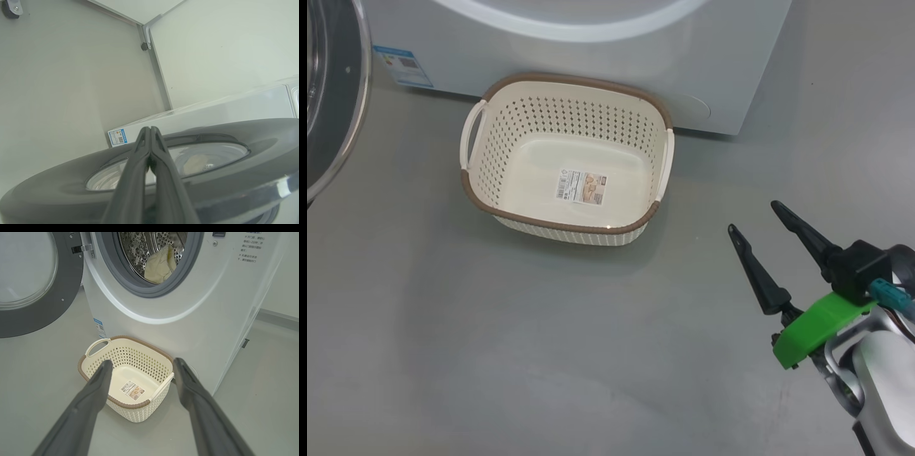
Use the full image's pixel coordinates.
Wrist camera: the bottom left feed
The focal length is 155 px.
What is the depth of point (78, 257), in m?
0.474
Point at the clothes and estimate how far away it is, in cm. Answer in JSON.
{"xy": [159, 264], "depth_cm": 51.2}
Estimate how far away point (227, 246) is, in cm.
26.1
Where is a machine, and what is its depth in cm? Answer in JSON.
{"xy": [193, 318], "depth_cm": 37.3}
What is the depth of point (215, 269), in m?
0.297
